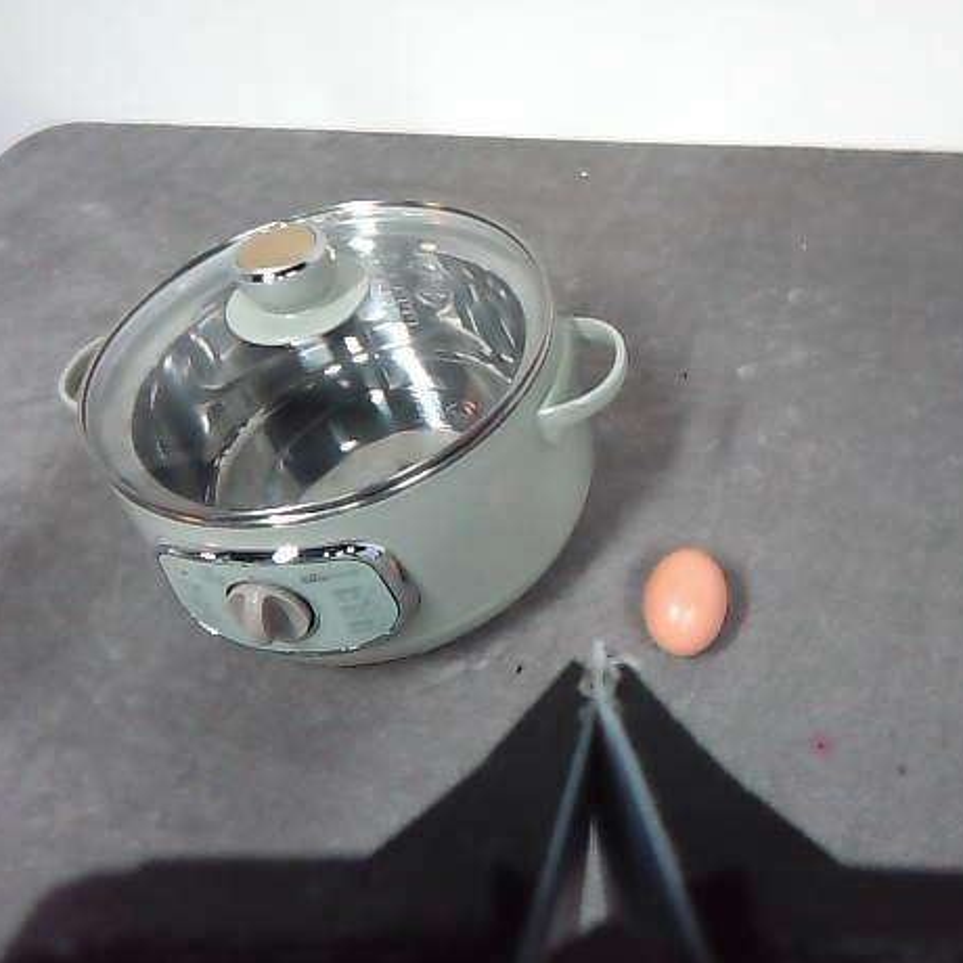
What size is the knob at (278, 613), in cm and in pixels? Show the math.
Real size ≈ 3.7 cm
Endpoints: (231, 613), (312, 613)
Apparent size = 312 − 231 = 81 px
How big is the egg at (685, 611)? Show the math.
Real size ≈ 5.3 cm
Endpoints: (685, 549), (685, 654)
Apparent size = 654 − 549 = 105 px
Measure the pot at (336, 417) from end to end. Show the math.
Real size ≈ 21.7 cm
Endpoints: (153, 546), (557, 317)
Apparent size = √((557 − 153)² + (546 − 317)²) = 464 px
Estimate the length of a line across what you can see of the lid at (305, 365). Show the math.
Real size ≈ 23.4 cm
Endpoints: (88, 438), (547, 285)
Apparent size = √((547 − 88)² + (438 − 285)²) = 484 px
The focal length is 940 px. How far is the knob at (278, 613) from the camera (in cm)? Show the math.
Distance = focal length × real size / apparent size = 940 × 3.7 / 81 = 42.9 cm
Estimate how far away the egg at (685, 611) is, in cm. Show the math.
Distance = focal length × real size / apparent size = 940 × 5.3 / 105 = 47.4 cm
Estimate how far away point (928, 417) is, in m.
0.57
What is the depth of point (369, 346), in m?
0.55
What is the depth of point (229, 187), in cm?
85.7
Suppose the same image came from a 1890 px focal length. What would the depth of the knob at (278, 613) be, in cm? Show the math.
Distance = focal length × real size / apparent size = 1890 × 3.7 / 81 = 86.3 cm
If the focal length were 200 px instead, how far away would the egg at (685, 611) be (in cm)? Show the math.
Distance = focal length × real size / apparent size = 200 × 5.3 / 105 = 10.1 cm
